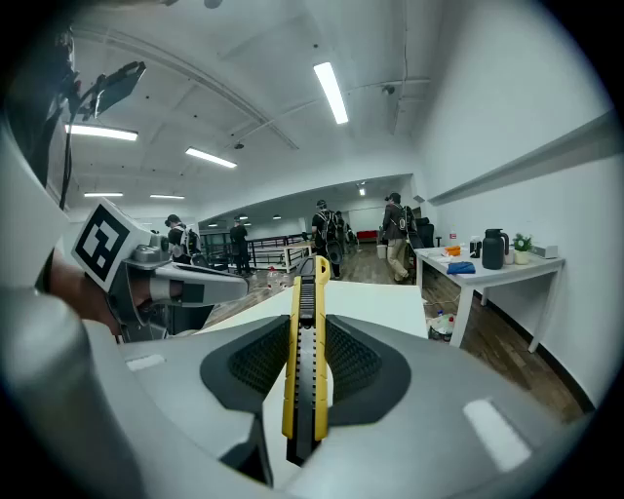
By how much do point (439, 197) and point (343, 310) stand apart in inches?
111.43

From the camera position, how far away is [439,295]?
1.64 meters

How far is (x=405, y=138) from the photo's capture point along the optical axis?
2465 millimetres

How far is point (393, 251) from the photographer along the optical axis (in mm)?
2240

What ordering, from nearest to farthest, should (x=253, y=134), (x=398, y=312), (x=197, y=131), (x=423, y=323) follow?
(x=423, y=323), (x=398, y=312), (x=197, y=131), (x=253, y=134)

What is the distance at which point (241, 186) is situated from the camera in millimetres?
4226

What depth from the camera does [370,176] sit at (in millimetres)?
2963

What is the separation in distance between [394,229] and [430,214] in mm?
1302

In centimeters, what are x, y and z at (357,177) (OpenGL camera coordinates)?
(103.0, 156.7, -308.3)

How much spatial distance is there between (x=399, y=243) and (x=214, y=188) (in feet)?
19.29

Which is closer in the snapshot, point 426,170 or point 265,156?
point 426,170

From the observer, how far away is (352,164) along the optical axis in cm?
305.7

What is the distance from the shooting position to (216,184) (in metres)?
4.51

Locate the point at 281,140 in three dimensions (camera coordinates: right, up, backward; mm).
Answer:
(-764, 2658, -3184)

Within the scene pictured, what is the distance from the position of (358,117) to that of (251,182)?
3350 millimetres

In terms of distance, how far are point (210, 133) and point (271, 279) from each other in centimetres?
338.9

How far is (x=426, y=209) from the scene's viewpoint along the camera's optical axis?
2638 mm

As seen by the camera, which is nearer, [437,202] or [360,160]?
[437,202]

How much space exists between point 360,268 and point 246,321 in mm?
3306

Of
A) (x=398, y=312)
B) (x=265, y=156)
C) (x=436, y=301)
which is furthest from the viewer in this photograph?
(x=265, y=156)

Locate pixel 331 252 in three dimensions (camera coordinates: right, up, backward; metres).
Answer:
(0.392, -0.122, -2.987)

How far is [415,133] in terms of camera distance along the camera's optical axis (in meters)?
2.14
